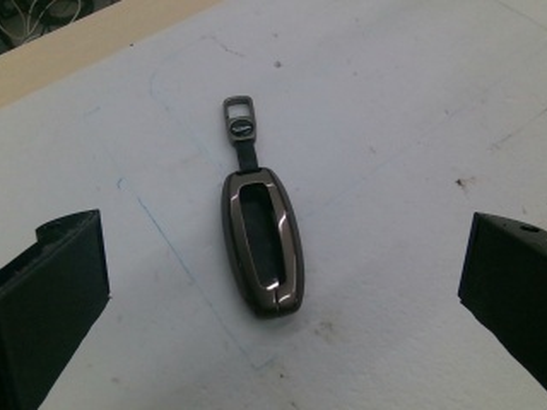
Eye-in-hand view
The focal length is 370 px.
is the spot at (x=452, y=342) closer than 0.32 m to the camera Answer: Yep
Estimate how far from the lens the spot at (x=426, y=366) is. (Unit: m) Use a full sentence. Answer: From the lens, the spot at (x=426, y=366) is about 0.19 m away.
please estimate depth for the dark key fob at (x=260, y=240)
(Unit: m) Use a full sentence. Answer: In this image, the depth of the dark key fob at (x=260, y=240) is roughly 0.20 m.
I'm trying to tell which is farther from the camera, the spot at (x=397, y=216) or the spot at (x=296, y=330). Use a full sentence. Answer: Of the spot at (x=397, y=216) and the spot at (x=296, y=330), the more distant from the viewpoint is the spot at (x=397, y=216).
